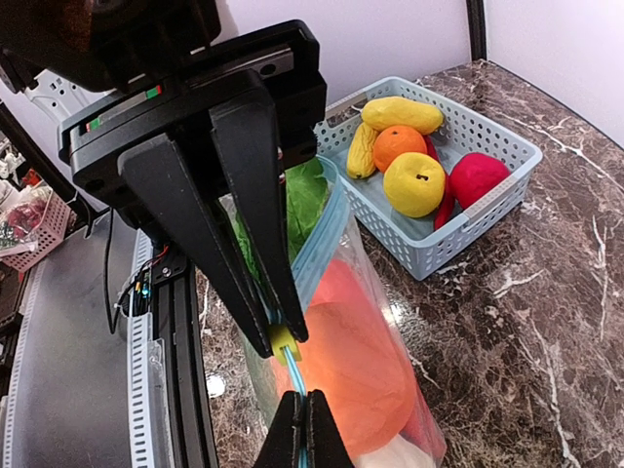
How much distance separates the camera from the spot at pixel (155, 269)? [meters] 0.498 m from the camera.
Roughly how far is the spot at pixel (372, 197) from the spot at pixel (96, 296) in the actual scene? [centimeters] Best guess: 50.3 cm.
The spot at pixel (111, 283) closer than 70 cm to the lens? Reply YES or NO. YES
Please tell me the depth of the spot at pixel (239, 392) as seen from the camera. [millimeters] Roughly 340 mm from the viewpoint.
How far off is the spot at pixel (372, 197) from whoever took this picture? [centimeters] Its depth is about 45.3 cm.
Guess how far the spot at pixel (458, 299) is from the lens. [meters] Approximately 0.329 m.
